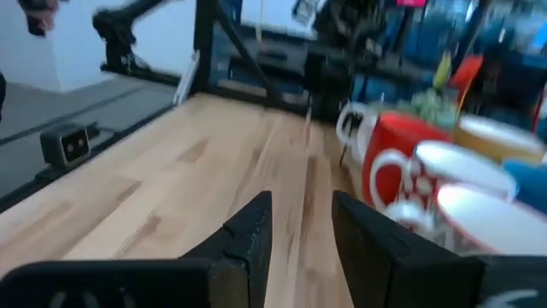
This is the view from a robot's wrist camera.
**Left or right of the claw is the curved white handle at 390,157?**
right

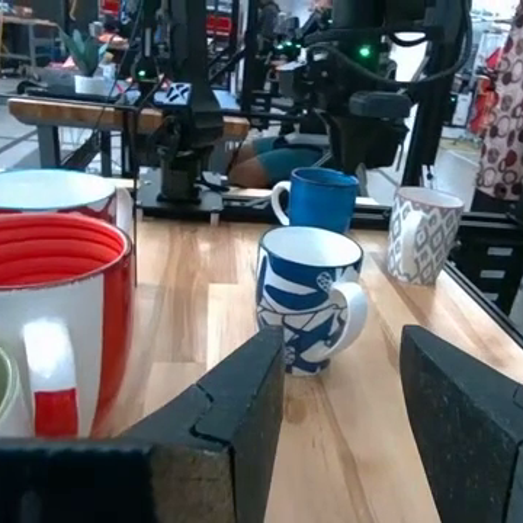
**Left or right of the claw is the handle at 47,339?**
left

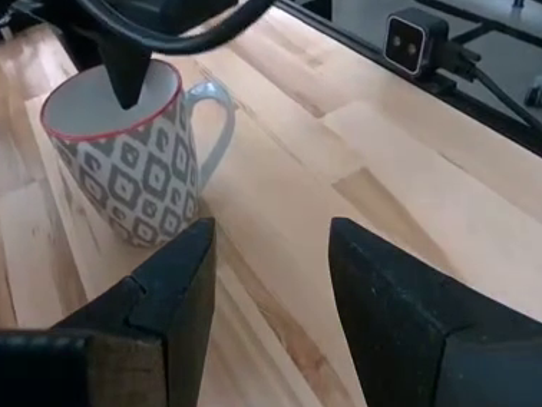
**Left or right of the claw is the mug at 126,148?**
left

